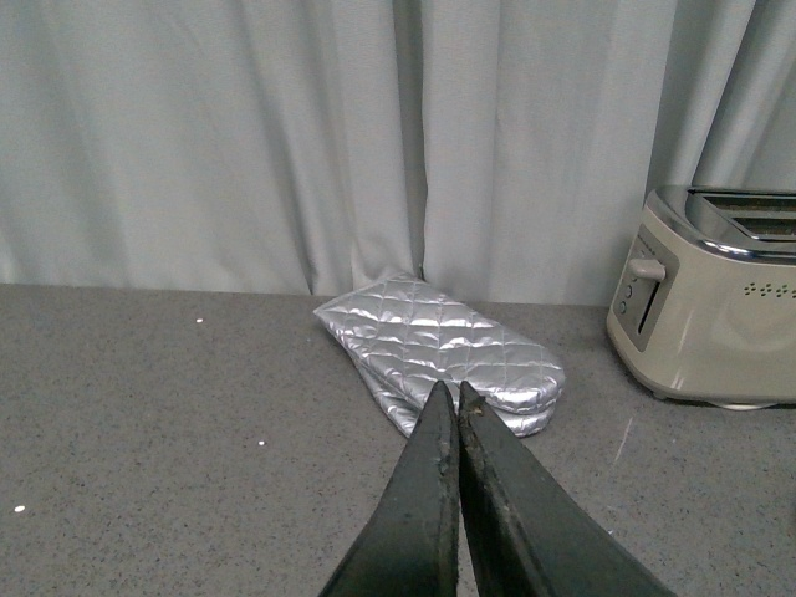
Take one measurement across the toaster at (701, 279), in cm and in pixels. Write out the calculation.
True span ≈ 22.5 cm
Edge pixels: (701, 188), (701, 399)
Span in pixels = 399 - 188 = 211 px
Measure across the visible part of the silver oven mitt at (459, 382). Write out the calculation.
True span ≈ 27.6 cm
Edge pixels: (320, 307), (542, 427)
Span in pixels = sqrt((542 - 320)^2 + (427 - 307)^2) = 252 px
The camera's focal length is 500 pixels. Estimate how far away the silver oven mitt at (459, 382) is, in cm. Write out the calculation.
Depth = focal length * true span / span in pixels = 500 * 27.6 / 252 = 54.8 cm
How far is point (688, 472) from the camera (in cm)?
44.0
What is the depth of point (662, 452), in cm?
45.9
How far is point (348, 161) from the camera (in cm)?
56.3
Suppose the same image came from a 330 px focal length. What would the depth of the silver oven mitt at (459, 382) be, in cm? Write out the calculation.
Depth = focal length * true span / span in pixels = 330 * 27.6 / 252 = 36.1 cm
